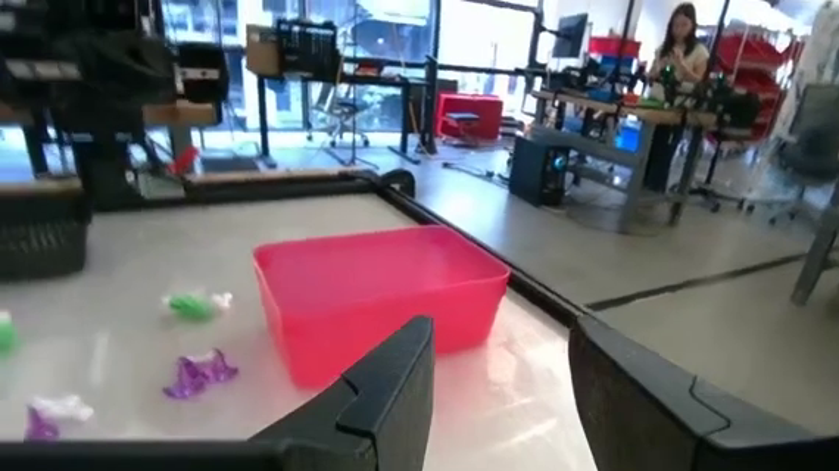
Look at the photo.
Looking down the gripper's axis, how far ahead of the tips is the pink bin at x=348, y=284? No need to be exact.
That'd be 31cm.
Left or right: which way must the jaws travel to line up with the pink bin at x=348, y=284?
Left.
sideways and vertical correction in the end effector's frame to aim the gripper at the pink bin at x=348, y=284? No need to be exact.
It's 12cm to the left and 12cm down.
